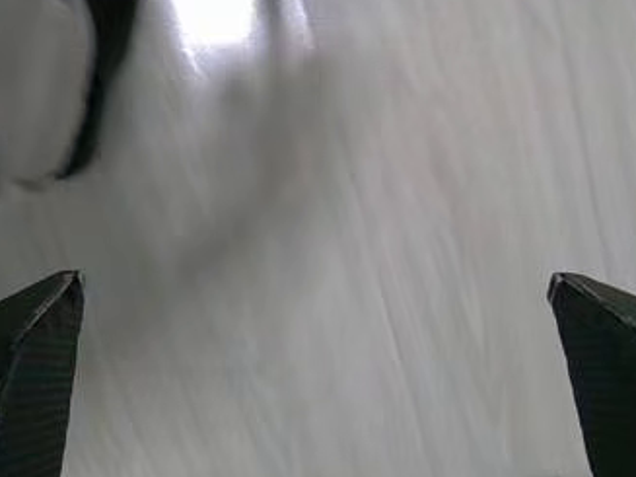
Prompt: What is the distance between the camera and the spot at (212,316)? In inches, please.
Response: 26.1 inches from the camera.

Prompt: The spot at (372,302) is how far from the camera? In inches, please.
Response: Close to 26.7 inches.

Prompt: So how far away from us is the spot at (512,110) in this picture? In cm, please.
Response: About 64.7 centimeters.

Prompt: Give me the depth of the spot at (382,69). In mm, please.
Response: About 622 millimeters.

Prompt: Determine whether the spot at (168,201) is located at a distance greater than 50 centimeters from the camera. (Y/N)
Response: Y

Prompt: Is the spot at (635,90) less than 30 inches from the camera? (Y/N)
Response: Y

